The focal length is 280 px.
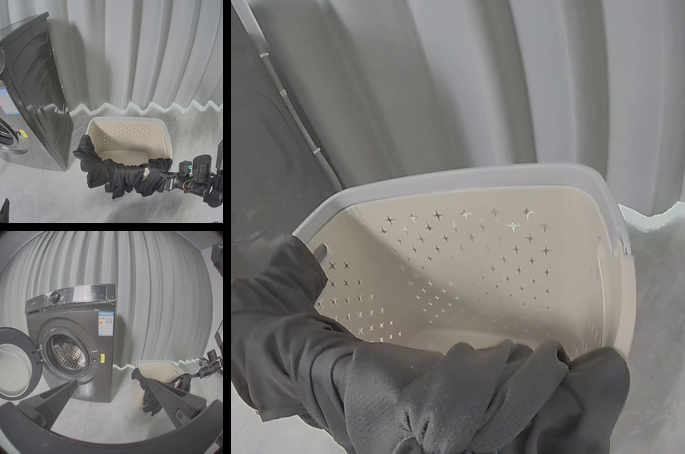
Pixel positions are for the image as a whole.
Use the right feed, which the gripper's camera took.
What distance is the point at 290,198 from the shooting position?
1.817 feet

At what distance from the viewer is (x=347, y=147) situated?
0.764 m

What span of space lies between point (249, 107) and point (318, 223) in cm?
32.5

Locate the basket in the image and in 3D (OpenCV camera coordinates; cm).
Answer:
(469, 244), at (1.8, 2.5, 41.7)

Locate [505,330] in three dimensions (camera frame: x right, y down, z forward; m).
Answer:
(0.095, 0.198, 0.522)

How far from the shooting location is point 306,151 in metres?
0.605

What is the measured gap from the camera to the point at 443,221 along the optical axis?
0.407 meters

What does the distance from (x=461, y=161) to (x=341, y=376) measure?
2.312ft

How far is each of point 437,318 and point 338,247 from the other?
26.3cm

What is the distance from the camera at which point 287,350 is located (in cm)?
21.1

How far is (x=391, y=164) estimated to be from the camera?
0.804m

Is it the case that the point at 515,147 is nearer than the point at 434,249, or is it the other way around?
the point at 434,249

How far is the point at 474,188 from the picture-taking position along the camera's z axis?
1.194 ft

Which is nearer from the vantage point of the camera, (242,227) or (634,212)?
(242,227)

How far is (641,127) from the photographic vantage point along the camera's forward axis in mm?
592

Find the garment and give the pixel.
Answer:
(393,386)

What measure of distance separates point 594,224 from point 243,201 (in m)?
0.562

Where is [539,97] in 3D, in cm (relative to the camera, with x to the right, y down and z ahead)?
(18.9, -30.4, 64.5)

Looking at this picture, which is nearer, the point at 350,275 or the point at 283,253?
the point at 283,253
